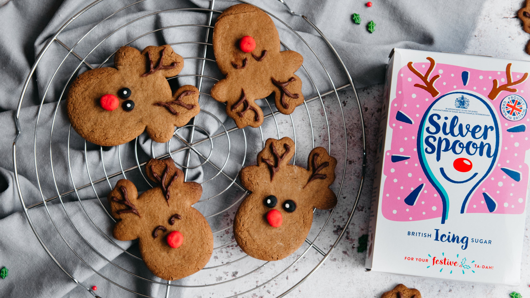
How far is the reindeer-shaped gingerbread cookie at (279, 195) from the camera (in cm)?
69.4
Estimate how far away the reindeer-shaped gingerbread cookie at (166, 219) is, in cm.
69.0
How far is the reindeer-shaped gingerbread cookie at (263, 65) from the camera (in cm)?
69.6
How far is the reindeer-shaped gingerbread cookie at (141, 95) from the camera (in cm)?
69.0
